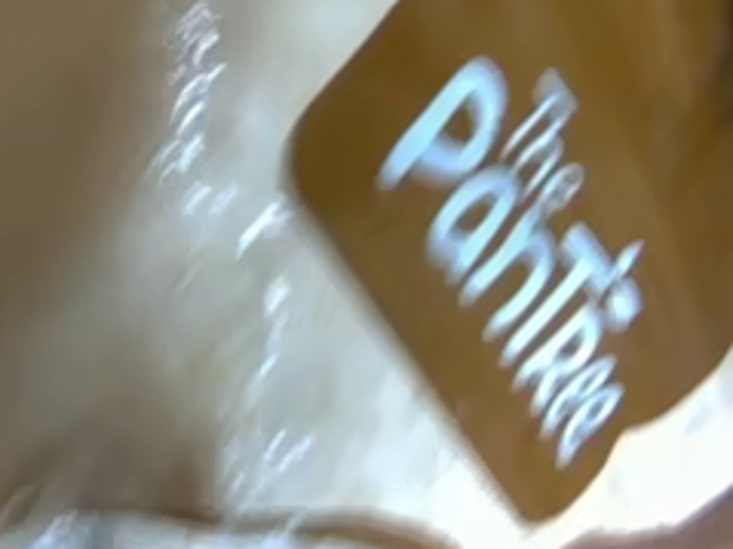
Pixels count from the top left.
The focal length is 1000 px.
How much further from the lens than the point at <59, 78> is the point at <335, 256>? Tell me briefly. Approximately 2.3 cm.
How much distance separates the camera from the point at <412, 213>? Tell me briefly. Maybe 12.5 cm.
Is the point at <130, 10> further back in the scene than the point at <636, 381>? no
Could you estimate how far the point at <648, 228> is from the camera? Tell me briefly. Estimated at 13.6 cm.
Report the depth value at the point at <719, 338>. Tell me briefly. Approximately 14.9 cm.
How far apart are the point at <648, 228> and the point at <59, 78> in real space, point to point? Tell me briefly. About 7.7 cm, straight-line.
